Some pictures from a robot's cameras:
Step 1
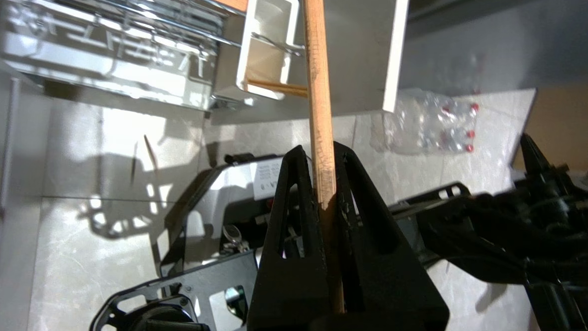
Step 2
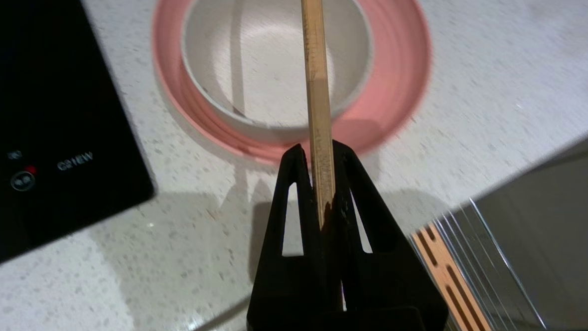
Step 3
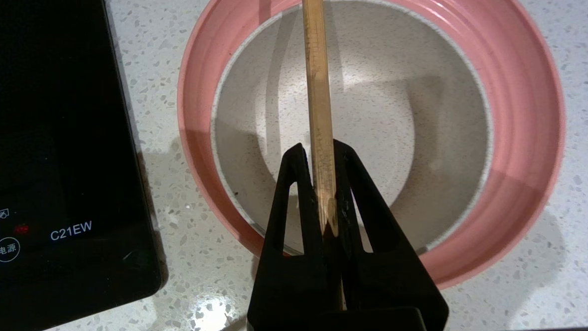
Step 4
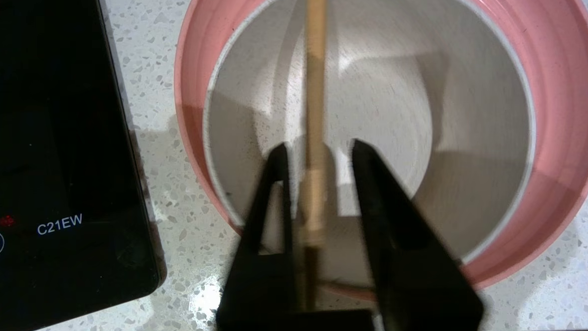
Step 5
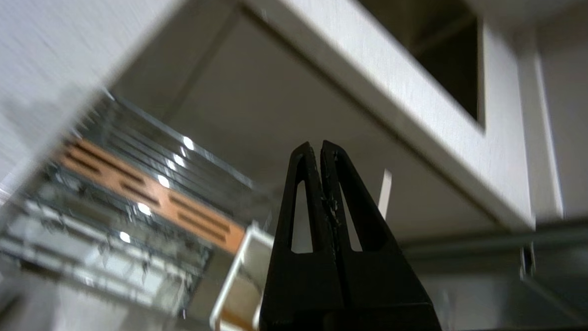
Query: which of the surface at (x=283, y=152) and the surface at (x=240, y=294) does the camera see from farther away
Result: the surface at (x=283, y=152)
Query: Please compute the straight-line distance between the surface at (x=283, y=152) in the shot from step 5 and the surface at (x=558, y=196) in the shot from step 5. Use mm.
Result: about 543 mm
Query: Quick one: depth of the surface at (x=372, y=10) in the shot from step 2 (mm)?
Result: about 261 mm
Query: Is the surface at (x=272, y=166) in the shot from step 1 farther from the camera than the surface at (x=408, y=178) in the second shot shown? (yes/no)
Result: yes
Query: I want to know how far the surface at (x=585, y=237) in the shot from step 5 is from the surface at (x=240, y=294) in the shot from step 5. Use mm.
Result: about 639 mm
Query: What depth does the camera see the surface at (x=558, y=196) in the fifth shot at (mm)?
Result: about 617 mm
